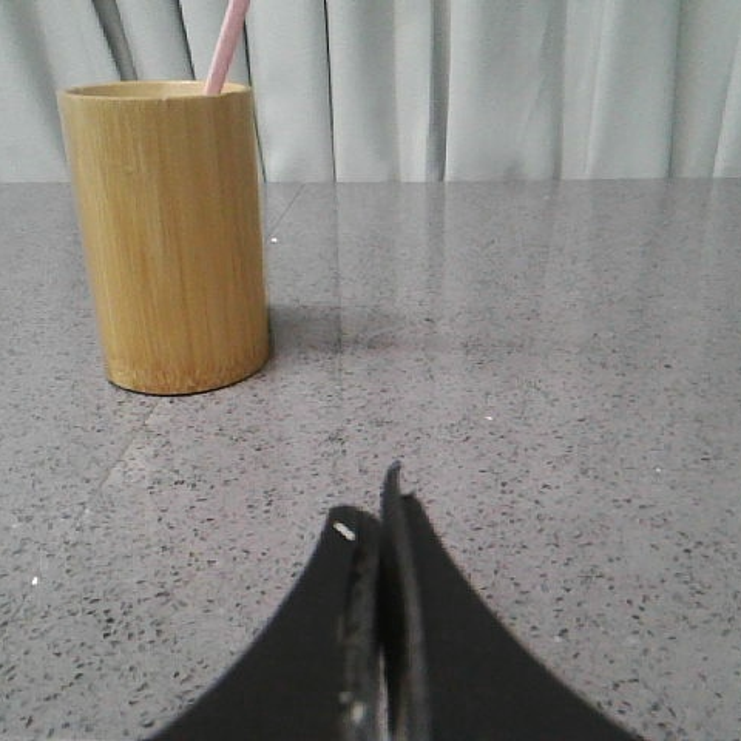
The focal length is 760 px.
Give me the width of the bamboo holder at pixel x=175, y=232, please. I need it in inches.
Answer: About 3.0 in.
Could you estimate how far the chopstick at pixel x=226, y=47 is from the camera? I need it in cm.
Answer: 30.6 cm from the camera.
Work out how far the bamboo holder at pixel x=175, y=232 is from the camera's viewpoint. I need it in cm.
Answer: Maybe 32.1 cm.
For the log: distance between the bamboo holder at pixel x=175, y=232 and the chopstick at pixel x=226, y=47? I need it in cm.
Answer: About 7.7 cm apart.
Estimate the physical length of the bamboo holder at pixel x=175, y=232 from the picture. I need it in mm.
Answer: Roughly 149 mm.
